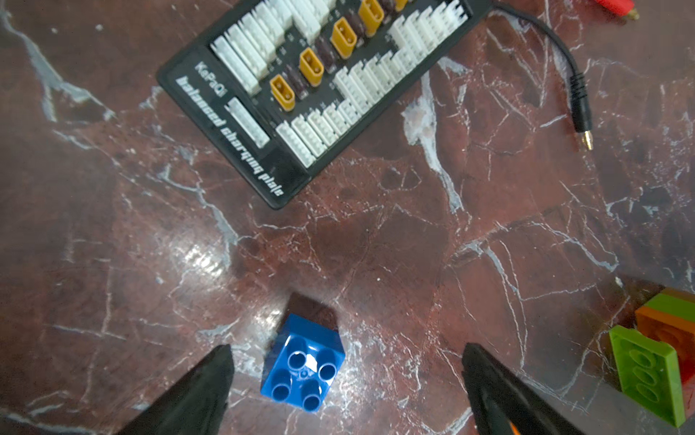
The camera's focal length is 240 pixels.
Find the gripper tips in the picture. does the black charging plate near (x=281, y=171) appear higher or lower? The black charging plate near (x=281, y=171) is higher in the picture.
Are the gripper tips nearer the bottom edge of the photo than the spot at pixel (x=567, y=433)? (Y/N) N.
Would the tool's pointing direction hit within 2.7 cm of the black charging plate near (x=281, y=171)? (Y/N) N
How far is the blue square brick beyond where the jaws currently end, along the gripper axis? The remaining forward travel before the fingers are even with the blue square brick is 1.1 cm.
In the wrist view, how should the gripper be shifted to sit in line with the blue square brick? The planar move that aligns the end effector with the blue square brick is 1.9 cm left and 1.8 cm down.
